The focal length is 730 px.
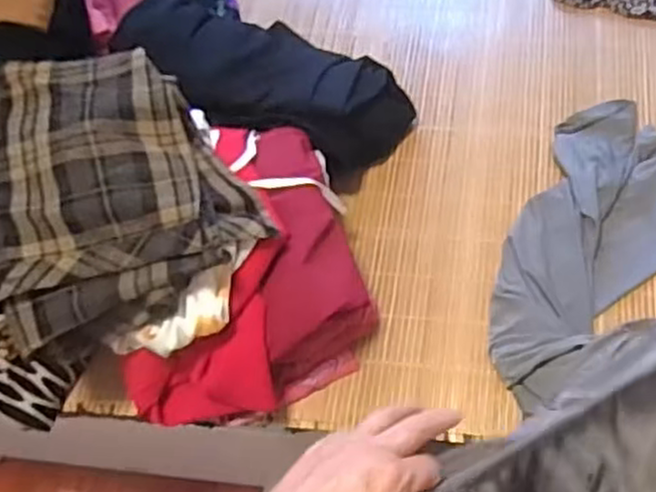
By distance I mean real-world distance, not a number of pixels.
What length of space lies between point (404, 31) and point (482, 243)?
324 mm

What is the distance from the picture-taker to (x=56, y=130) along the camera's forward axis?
67.2 centimetres

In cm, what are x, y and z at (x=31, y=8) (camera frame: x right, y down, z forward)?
(-25.9, -21.3, 70.8)

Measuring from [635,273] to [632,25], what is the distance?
13.74 inches

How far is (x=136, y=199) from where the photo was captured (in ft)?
2.101

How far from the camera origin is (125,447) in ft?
4.624

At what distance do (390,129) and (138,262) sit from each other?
338mm

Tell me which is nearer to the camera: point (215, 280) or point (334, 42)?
point (215, 280)

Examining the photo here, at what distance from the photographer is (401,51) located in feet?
3.006

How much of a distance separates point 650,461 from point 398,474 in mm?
243

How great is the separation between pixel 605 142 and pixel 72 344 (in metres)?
0.575

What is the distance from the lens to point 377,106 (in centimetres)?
82.0

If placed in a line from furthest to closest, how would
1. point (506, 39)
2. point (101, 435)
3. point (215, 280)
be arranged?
point (101, 435) > point (506, 39) > point (215, 280)

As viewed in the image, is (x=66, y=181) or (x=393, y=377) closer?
(x=66, y=181)

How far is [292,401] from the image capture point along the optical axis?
0.730 metres

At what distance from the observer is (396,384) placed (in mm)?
723

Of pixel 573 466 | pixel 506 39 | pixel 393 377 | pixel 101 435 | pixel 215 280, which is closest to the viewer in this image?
pixel 573 466

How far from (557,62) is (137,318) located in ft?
1.868

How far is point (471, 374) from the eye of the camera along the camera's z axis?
2.347 ft

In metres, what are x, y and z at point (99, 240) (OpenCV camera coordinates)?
(-0.183, -0.005, 0.648)

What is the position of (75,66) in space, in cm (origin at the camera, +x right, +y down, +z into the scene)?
(-22.8, -16.6, 72.6)

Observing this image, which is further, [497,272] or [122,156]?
[497,272]

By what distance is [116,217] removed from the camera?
64.5cm
